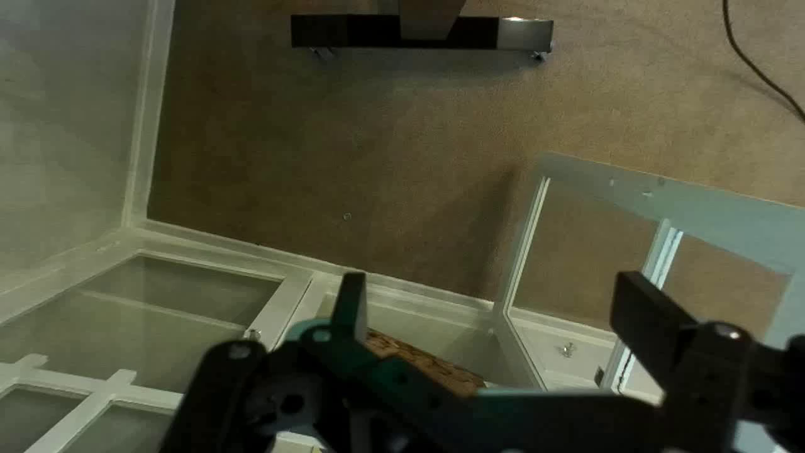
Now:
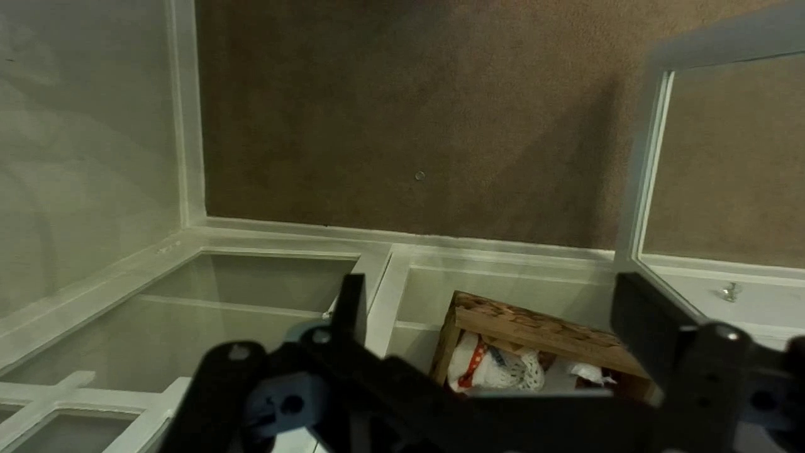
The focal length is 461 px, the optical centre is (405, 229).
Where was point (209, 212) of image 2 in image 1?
[149, 216]
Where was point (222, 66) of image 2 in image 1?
[186, 91]
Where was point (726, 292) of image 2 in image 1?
[565, 349]
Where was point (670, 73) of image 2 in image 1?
[547, 178]
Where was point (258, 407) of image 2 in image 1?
on the gripper
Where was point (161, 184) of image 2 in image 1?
[110, 186]
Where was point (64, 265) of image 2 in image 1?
[13, 255]
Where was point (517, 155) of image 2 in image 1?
[430, 214]
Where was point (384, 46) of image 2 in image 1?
[334, 104]
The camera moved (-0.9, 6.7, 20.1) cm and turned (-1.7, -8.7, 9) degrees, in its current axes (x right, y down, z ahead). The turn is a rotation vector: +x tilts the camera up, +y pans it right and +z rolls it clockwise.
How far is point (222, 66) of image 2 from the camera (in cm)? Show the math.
In image 1: (186, 91)
Lens distortion: small
Without the rotation = (186, 91) rotated by (1.7, 8.7, -9) degrees = (247, 114)
Parallax in y = 114 - 66 = 48 px
Pixels from centre = 114 - 229 = -115 px
Depth = (focal length * move down - pixels from centre * move ahead) / parallax = (461 * 6.7 - (-115) * 20.1) / 48 = (3088.7 - (-2311.5)) / 48 = 5400.2 / 48 = 112.5 cm
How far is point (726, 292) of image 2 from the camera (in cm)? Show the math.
In image 1: (565, 349)
Lens distortion: small
Without the rotation = (565, 349) rotated by (1.7, 8.7, -9) degrees = (664, 309)
Parallax in x = 664 - 726 = -62 px
Pixels from centre = 664 - 405 = 259 px
Depth = (focal length * move right - pixels from centre * move ahead) / parallax = (461 * (-0.9) - 259 * 20.1) / (-62) = (-414.9 - 5205.9) / (-62) = -5620.8 / (-62) = 90.7 cm
